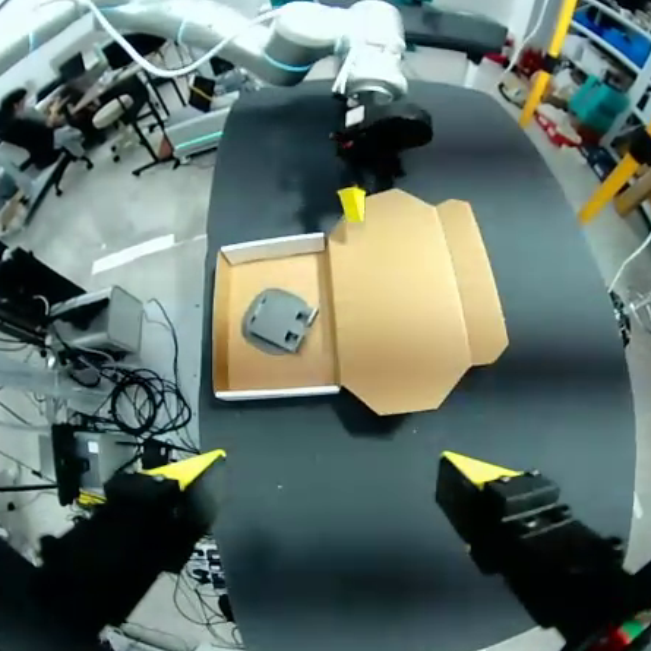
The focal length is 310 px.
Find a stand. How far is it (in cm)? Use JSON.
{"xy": [280, 321], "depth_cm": 37.3}
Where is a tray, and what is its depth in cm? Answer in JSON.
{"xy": [227, 332], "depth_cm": 38.8}
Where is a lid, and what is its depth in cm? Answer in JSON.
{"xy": [417, 302], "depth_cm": 33.5}
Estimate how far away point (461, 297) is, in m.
0.324
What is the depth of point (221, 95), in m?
1.244
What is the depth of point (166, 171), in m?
1.508
